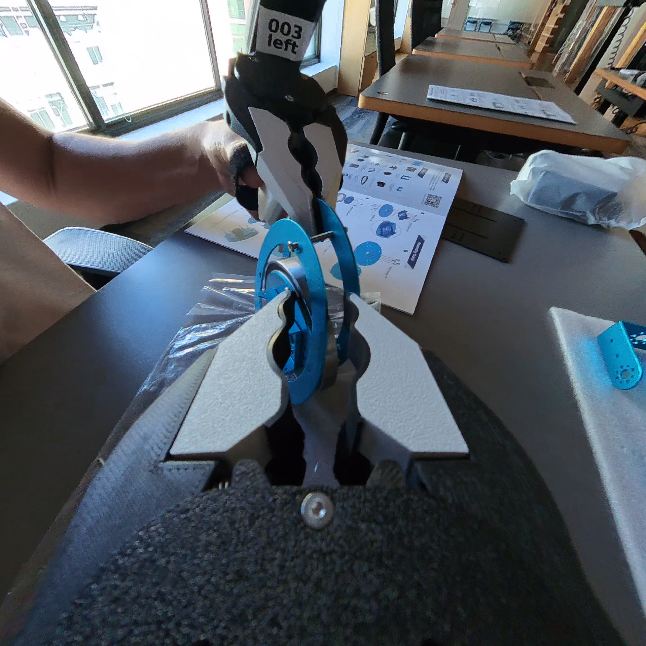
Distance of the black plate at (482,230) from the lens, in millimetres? Approximately 379 millimetres.
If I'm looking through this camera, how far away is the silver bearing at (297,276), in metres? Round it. Approximately 0.15 metres.
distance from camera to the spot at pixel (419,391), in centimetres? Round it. Approximately 8 centimetres.
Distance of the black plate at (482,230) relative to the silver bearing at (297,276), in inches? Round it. Approximately 14 inches.
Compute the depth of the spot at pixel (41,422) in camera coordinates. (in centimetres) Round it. Approximately 18 centimetres.
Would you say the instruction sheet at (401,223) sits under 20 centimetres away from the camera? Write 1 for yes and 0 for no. 0
